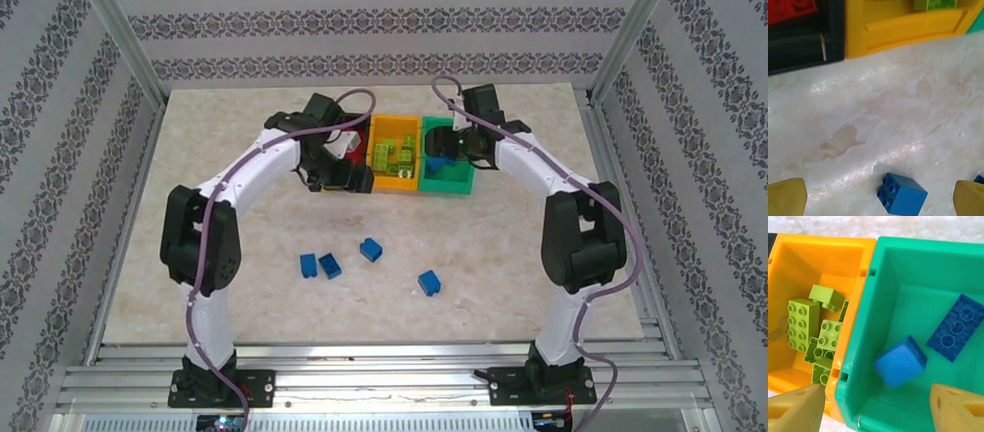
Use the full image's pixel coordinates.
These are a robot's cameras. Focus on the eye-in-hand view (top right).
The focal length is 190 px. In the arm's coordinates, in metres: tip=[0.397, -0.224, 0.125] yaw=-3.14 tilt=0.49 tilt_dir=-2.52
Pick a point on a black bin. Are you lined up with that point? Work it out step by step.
Black bin: pixel (775, 58)
Where the gripper would land: (836, 135)
Offset right in the picture ≈ -0.047 m
Offset up in the picture ≈ 0.066 m
Picture right, in the arm's axes = (cos(yaw), sin(yaw)) = (cos(-3.14), sin(-3.14)) = (-1.000, -0.002)
Picture up, in the arm's axes = (-sin(yaw), cos(yaw)) = (0.002, -1.000)
Move = offset right * picture right + offset up * picture up = -0.047 * (-1.000, -0.002) + 0.066 * (0.002, -1.000) = (0.047, -0.066) m
Goal = tip + move = (0.397, -0.224) + (0.047, -0.066) = (0.444, -0.290) m
Length of the move = sqrt(0.047^2 + (-0.066)^2) = 0.081 m
Lined up (within 0.02 m)? 0.081 >= 0.02, so no
